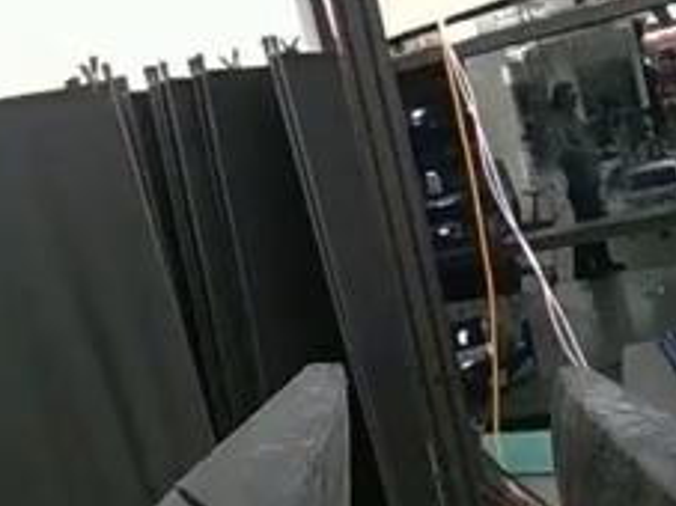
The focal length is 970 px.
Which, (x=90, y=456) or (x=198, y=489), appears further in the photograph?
(x=90, y=456)

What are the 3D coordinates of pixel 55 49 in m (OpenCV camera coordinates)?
(-0.900, -0.653, 3.102)

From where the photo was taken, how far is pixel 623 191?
353.3cm

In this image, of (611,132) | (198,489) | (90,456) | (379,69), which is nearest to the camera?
(198,489)

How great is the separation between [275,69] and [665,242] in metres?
1.597

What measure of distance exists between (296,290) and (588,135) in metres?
1.251

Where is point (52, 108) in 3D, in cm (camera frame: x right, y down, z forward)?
(-77.2, -39.3, 263.9)

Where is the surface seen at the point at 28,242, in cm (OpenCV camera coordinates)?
(-80.2, -2.9, 254.0)

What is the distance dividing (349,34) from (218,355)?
215.9cm

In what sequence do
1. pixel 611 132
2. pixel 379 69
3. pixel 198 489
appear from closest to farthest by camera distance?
1. pixel 198 489
2. pixel 379 69
3. pixel 611 132

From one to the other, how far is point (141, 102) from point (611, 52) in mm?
1697

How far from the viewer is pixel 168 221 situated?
2921 millimetres

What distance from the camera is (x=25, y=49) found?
3.081 meters

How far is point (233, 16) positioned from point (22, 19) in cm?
76.6

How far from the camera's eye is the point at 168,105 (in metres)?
2.926

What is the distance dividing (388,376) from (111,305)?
0.956m

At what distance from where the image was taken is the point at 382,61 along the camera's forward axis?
2.933 ft

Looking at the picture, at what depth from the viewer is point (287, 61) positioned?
303.6 centimetres

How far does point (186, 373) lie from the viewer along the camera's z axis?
284.3 centimetres

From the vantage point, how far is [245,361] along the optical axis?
3011 millimetres

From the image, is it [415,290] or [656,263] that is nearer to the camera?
[415,290]

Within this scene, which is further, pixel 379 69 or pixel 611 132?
pixel 611 132

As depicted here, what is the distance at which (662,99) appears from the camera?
3444mm
